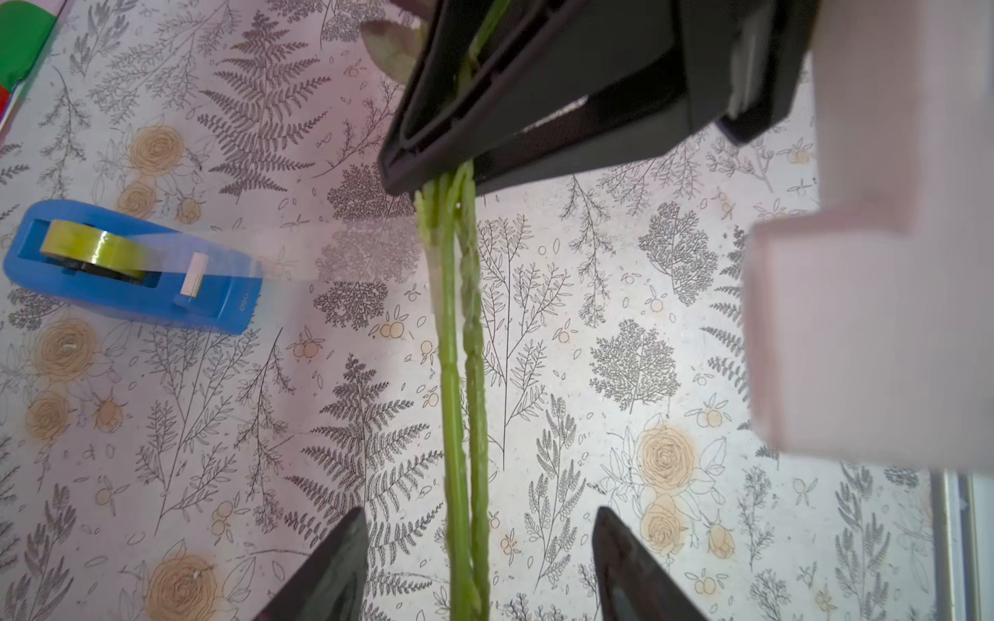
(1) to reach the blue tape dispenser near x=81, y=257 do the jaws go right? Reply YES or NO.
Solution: NO
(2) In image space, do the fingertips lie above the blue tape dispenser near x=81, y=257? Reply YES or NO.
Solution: NO
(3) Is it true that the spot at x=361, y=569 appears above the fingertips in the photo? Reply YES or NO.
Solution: NO
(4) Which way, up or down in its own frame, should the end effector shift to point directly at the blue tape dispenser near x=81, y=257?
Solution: up
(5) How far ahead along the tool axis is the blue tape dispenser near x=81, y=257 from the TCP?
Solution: 11.8cm
